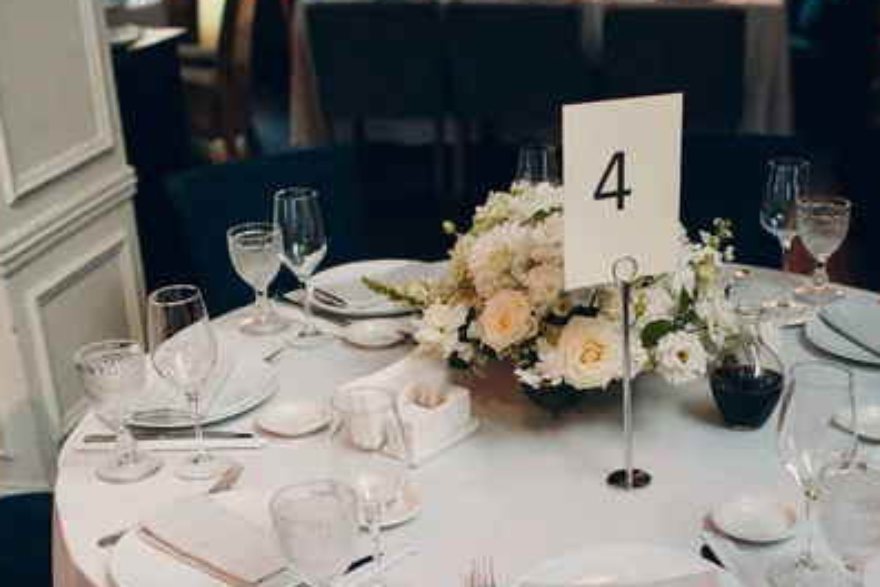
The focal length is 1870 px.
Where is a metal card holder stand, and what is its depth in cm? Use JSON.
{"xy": [627, 372], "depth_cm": 219.2}
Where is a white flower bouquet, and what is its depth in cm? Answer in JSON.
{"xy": [558, 321], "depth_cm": 226.8}
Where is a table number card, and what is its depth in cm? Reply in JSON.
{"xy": [621, 187], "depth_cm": 207.9}
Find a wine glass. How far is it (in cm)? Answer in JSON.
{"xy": [372, 488], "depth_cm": 200.7}
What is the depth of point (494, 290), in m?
2.282
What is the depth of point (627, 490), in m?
2.202
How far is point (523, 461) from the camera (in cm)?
227.1
